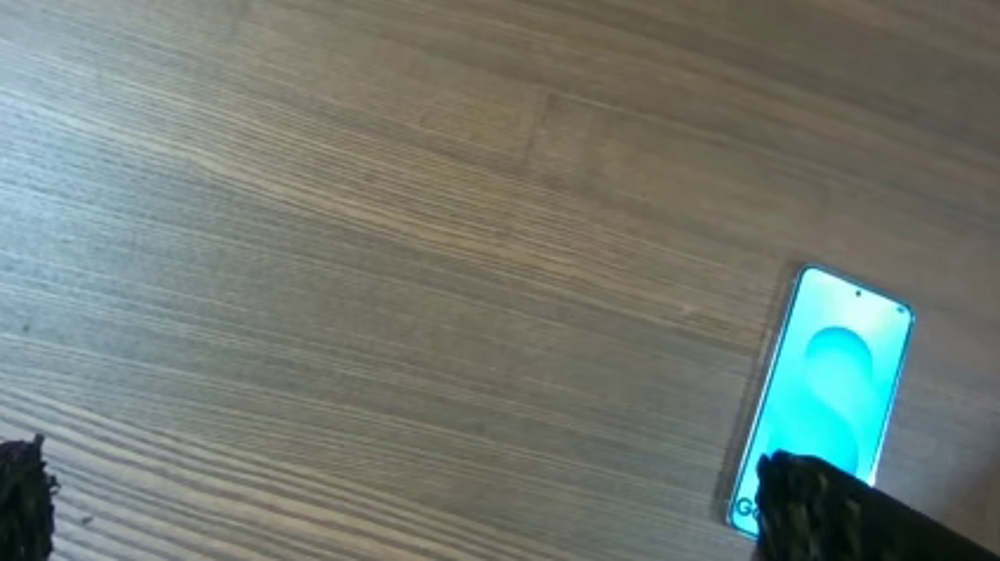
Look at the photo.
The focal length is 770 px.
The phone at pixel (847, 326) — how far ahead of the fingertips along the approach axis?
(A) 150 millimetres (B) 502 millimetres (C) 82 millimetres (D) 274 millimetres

(D) 274 millimetres

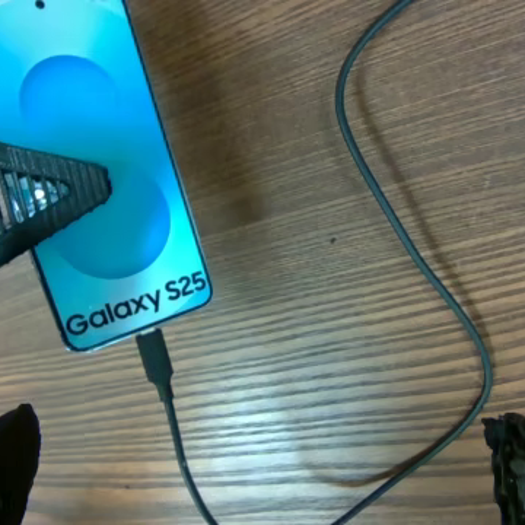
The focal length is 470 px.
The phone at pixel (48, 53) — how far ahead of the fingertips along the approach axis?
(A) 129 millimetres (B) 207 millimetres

(A) 129 millimetres

